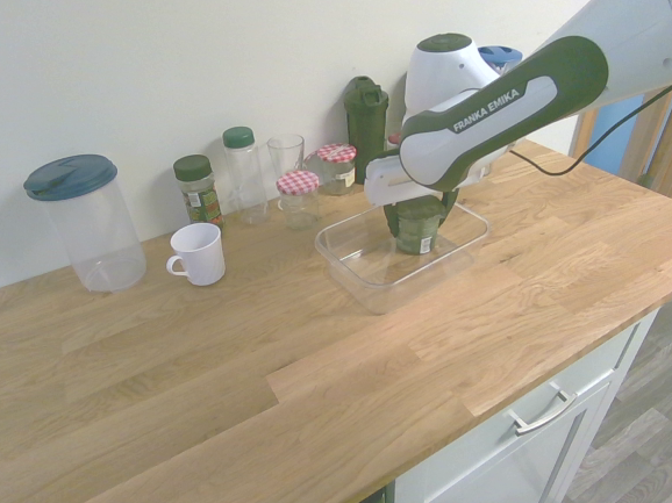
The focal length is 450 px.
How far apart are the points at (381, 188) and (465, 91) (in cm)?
19.8
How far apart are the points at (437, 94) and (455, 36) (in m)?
0.075
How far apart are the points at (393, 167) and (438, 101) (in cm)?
12.8
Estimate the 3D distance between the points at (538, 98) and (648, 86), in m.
0.083
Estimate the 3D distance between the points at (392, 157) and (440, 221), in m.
0.195
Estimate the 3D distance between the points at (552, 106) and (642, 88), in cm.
6.9
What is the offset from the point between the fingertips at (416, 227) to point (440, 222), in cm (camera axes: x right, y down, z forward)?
4.1, -0.8, -0.8
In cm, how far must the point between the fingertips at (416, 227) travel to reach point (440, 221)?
4.3
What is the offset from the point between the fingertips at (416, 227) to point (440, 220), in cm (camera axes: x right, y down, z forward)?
4.0, -1.2, -1.0
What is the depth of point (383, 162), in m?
0.691
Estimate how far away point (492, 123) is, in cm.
44.8
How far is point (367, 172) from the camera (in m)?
0.699
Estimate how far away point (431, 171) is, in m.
0.525
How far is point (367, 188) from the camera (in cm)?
72.3
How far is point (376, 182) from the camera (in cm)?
70.0
